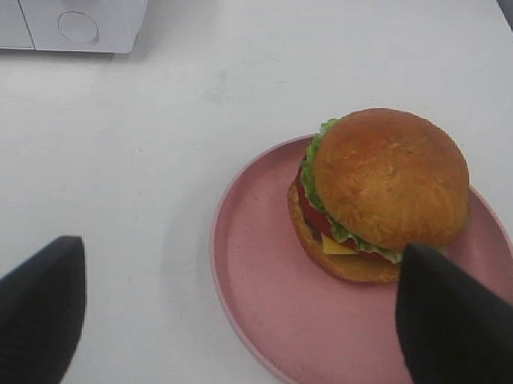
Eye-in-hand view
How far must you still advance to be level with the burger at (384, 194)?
Roughly 17.7 cm.

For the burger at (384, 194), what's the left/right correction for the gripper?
8.2 cm to the right.

